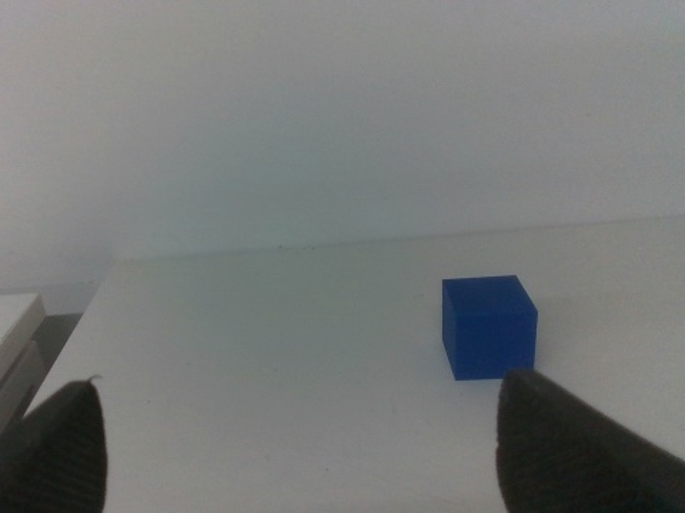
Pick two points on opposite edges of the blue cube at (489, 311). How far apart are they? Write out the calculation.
Actual span ≈ 6.7 cm
Endpoints: (488, 276), (492, 377)
Span in the image = sqrt((492 - 488)^2 + (377 - 276)^2) = 101 px
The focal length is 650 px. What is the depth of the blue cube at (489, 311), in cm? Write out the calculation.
Distance from the camera = focal length * actual span / span in the image = 650 * 6.7 / 101 = 43.1 cm
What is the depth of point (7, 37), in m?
0.56
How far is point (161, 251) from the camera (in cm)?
65.0
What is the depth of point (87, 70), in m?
0.57
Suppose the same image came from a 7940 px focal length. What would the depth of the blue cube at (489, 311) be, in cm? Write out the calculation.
Distance from the camera = focal length * actual span / span in the image = 7940 * 6.7 / 101 = 526.7 cm
